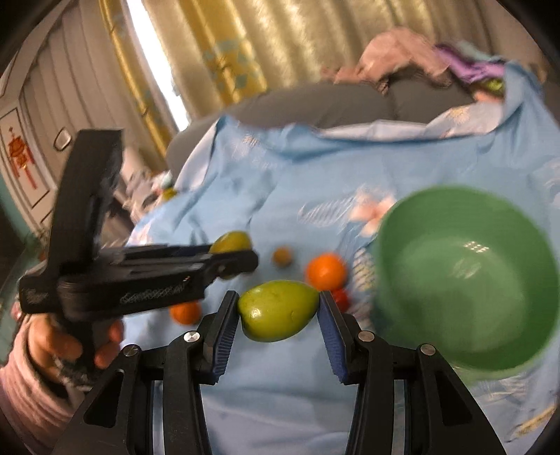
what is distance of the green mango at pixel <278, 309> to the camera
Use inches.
Approximately 4.1 in.
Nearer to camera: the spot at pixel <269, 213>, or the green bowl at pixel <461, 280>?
The green bowl at pixel <461, 280>.
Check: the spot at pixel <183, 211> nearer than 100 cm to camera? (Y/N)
Y.
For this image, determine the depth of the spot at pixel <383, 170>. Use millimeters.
Approximately 368 mm.
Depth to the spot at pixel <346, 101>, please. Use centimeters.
Approximately 46.0 cm.
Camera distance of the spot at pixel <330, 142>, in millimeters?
Approximately 498 mm.
